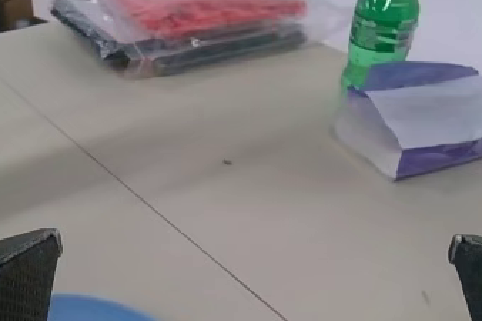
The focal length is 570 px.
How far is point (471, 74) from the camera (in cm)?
55.6
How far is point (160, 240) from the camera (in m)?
0.444
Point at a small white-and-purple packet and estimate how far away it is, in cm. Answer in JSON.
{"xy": [424, 117], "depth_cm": 51.4}
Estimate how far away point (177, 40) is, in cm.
68.0
